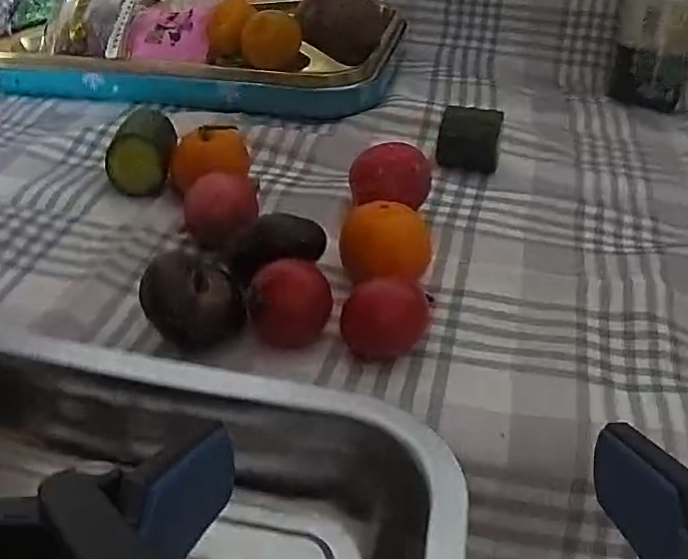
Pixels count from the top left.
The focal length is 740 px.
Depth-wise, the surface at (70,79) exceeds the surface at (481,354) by 18 cm.
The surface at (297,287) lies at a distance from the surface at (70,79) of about 29 cm.
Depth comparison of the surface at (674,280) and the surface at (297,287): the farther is the surface at (674,280).
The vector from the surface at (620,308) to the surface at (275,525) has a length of 18 cm.
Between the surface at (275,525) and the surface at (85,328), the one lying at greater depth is the surface at (85,328).
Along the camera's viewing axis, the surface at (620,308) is 33 cm out.
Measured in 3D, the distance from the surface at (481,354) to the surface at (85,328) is 17 cm.
